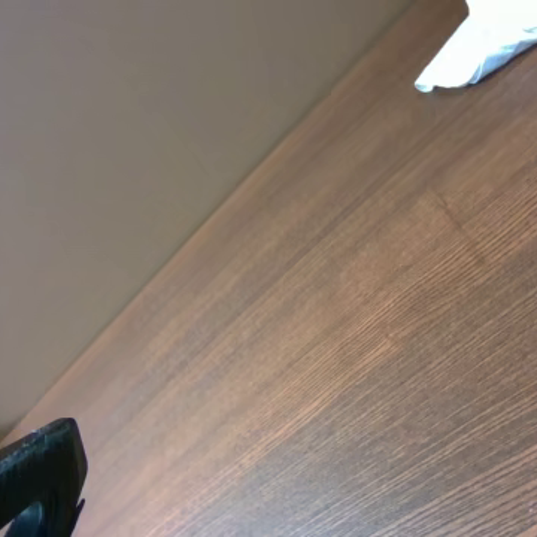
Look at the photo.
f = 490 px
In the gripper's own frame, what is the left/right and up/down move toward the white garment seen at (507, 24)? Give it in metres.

Go 0.138 m right and 0.088 m up.

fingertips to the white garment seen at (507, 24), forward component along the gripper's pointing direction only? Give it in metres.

0.344 m or so.

